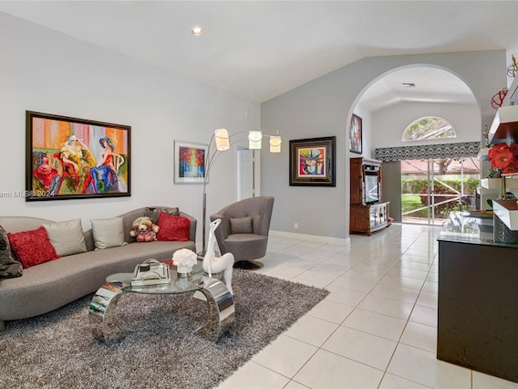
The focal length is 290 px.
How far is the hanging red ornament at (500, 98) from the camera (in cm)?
401.0
